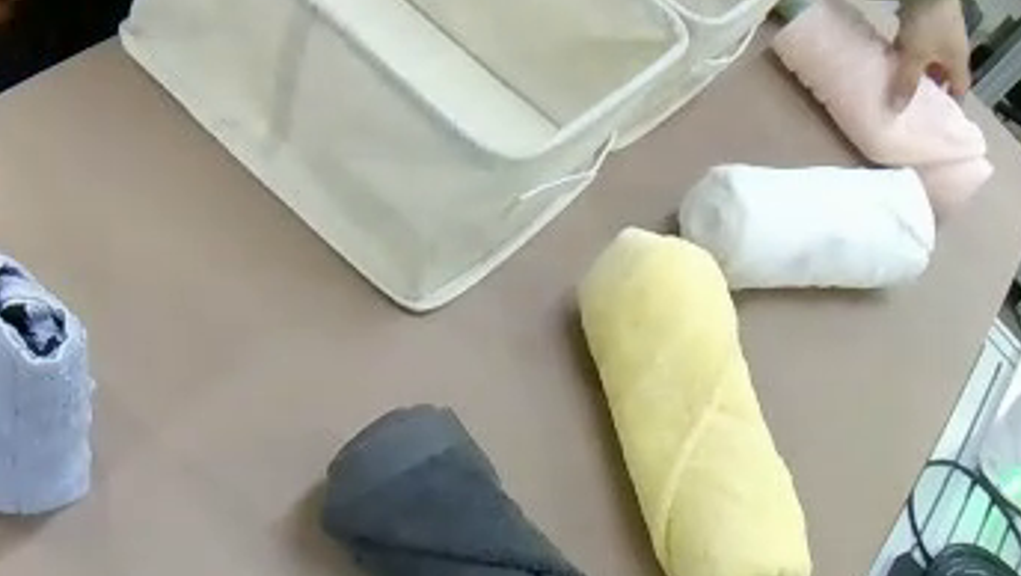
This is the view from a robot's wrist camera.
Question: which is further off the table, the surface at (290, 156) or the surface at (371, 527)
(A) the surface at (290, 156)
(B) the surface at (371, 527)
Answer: (B)

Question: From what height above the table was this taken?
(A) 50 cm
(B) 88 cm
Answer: (A)

